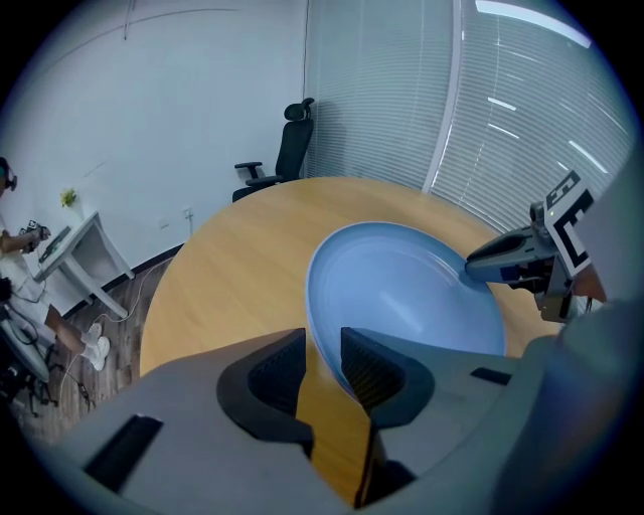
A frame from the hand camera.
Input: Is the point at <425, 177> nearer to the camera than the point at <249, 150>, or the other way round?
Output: point at <425, 177>
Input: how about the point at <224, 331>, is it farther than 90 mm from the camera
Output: yes
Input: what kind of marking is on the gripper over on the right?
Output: It has a black and white square fiducial-style tag on it.
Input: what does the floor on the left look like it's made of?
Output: Wood or wood-look planks.
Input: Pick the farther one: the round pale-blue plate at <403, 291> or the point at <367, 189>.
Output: point at <367, 189>
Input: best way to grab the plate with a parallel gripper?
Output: Pinch it by the rim.
